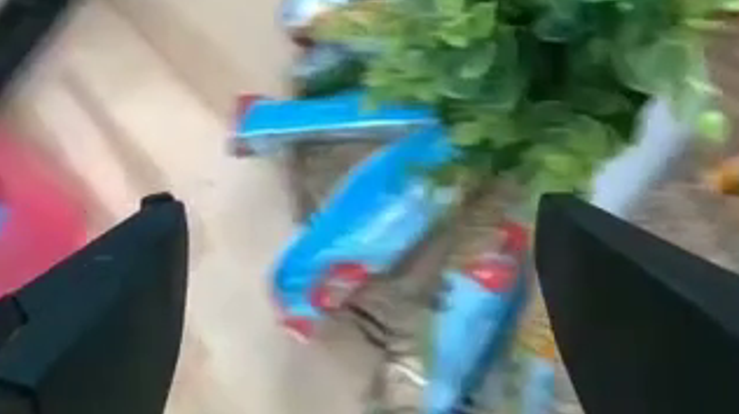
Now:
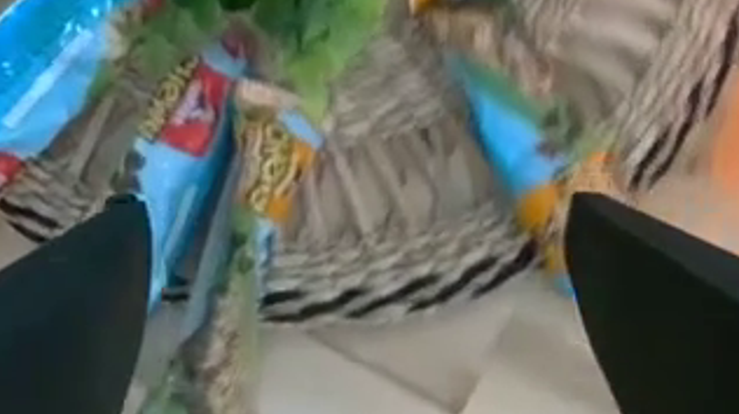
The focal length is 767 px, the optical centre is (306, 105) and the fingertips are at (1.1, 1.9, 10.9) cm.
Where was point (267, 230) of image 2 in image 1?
[545, 370]
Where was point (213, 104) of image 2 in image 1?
[517, 252]
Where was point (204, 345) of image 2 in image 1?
out of view
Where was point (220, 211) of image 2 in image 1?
[506, 345]
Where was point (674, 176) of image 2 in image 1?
out of view
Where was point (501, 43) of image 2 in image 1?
out of view
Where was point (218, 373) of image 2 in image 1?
out of view
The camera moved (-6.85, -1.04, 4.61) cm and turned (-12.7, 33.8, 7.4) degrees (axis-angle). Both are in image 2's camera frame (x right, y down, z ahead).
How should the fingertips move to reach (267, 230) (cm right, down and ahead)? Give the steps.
Same point in image 1: (545, 370)
Lens distortion: small
Without the rotation = (545, 370) rotated by (12.7, -33.8, -7.4) degrees = (98, 183)
Parallax in x = 98 - 267 = -169 px
Pixels from centre = 98 - 306 = -208 px
Depth = (focal length * move right - pixels from centre * move ahead) / parallax = (767 * (-6.85) - (-208) * 4.61) / (-169) = (-5253.95 - (-958.88)) / (-169) = -4295.07 / (-169) = 25.4 cm
Right of the camera = (x - centre x) * depth / focal length = (267 - 306) * 25.4 / 767 = -1.3 cm
Down from the camera = (y - centre y) * depth / focal length = (230 - 105) * 25.4 / 767 = 4.1 cm
From the fingertips = (right, down, depth) - fingertips = (-1.3, 4.1, 25.4) - (1.1, 1.9, 10.9) = (-2.4, 2.2, 14.5) cm
Between the fingers? no
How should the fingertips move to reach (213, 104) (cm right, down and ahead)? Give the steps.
Same point in image 1: (517, 252)
Lens distortion: small
Without the rotation = (517, 252) rotated by (12.7, -33.8, -7.4) degrees = (56, 78)
Parallax in x = 56 - 213 = -157 px
Pixels from centre = 56 - 306 = -250 px
Depth = (focal length * move right - pixels from centre * move ahead) / parallax = (767 * (-6.85) - (-250) * 4.61) / (-157) = (-5253.95 - (-1152.5)) / (-157) = -4101.45 / (-157) = 26.1 cm
Right of the camera = (x - centre x) * depth / focal length = (213 - 306) * 26.1 / 767 = -3.2 cm
Down from the camera = (y - centre y) * depth / focal length = (104 - 105) * 26.1 / 767 = 0.0 cm
From the fingertips = (right, down, depth) - fingertips = (-3.2, 0.0, 26.1) - (1.1, 1.9, 10.9) = (-4.3, -1.9, 15.2) cm
Between the fingers? no
